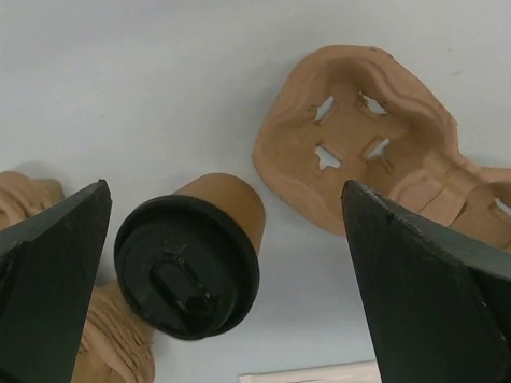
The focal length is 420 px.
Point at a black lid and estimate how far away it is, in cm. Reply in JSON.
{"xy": [186, 259], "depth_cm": 22.6}
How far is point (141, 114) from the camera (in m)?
0.33
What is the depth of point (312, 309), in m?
0.33
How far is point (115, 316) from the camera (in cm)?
32.4
